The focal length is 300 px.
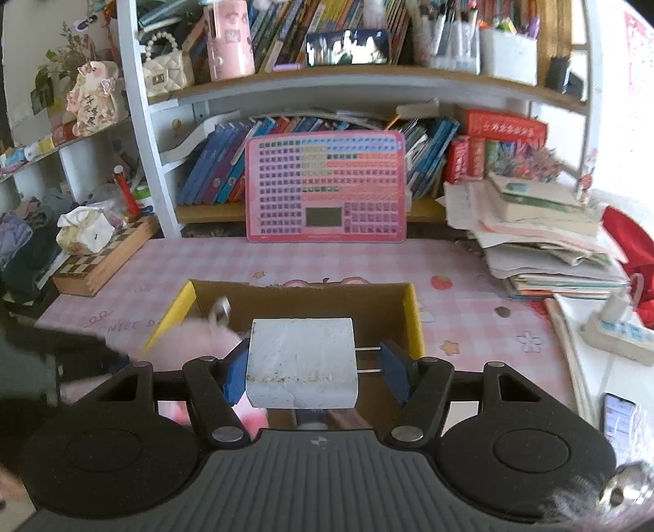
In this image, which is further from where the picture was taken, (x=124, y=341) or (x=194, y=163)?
(x=194, y=163)

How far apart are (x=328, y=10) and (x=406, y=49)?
16.9 centimetres

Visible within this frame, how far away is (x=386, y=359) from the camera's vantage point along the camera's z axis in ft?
0.383

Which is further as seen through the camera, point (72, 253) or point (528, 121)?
point (72, 253)

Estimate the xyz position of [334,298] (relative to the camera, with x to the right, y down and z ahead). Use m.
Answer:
(0.017, 0.026, 0.303)

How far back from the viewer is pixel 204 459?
4.7cm

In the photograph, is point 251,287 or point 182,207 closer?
point 251,287

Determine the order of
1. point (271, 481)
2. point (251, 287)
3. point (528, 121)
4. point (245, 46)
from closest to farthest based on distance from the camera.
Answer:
point (271, 481), point (251, 287), point (245, 46), point (528, 121)

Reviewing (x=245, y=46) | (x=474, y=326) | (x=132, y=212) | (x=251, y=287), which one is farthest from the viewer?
(x=132, y=212)

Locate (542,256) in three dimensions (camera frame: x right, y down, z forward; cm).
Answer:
(35.5, -2.5, 38.4)

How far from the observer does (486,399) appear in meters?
0.063

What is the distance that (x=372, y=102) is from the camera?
25.46 inches

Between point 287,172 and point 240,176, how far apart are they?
0.472 feet

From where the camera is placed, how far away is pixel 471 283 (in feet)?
1.497

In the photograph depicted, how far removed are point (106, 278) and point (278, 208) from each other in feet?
1.307

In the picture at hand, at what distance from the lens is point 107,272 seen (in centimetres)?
54.0

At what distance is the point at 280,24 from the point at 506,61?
0.433m

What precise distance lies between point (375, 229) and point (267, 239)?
0.700 ft

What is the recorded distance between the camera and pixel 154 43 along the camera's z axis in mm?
438

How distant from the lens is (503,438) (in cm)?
4.7

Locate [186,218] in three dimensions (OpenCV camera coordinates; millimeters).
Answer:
(-306, -127, 667)

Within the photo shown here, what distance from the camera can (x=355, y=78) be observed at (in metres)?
0.531

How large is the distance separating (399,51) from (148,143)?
1.766 feet
